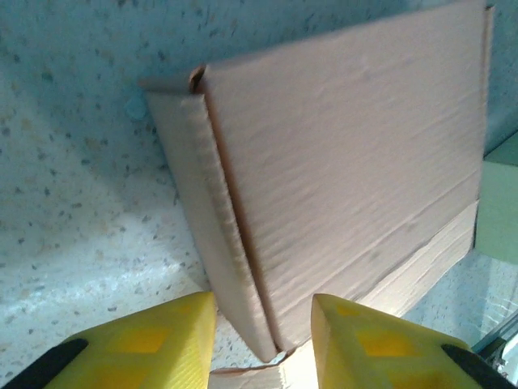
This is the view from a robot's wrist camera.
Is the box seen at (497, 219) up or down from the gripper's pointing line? Go down.
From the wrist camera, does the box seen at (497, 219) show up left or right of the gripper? The box seen at (497, 219)? right.
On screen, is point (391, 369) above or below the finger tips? In the image, point (391, 369) is below the finger tips.
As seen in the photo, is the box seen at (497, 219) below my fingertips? No.
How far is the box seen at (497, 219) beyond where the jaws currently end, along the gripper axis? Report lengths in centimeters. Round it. Approx. 18 cm.
